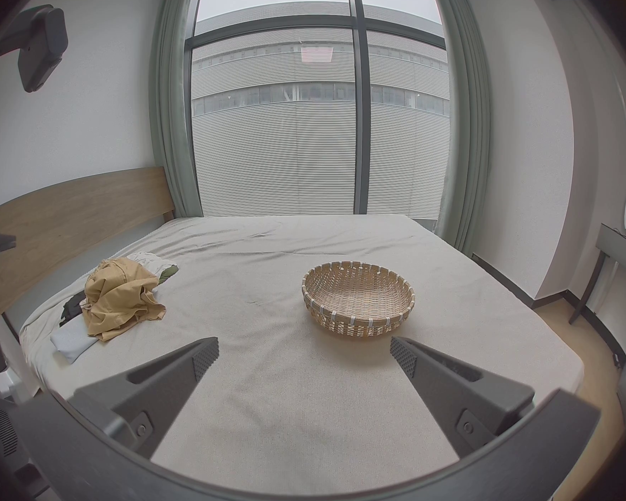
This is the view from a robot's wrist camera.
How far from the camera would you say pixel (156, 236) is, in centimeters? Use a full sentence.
The camera sees pixel (156, 236) at a depth of 97.1 centimeters.
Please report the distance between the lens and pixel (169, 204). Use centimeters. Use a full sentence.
From the lens, pixel (169, 204) is about 128.6 centimeters away.
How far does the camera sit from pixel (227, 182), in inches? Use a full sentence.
Pixel (227, 182) appears at a camera distance of 55.3 inches.
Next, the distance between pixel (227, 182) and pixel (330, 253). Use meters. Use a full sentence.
Pixel (227, 182) and pixel (330, 253) are 1.167 meters apart.
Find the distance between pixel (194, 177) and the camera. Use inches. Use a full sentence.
Pixel (194, 177) is at a depth of 51.1 inches.
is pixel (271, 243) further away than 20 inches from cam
Yes
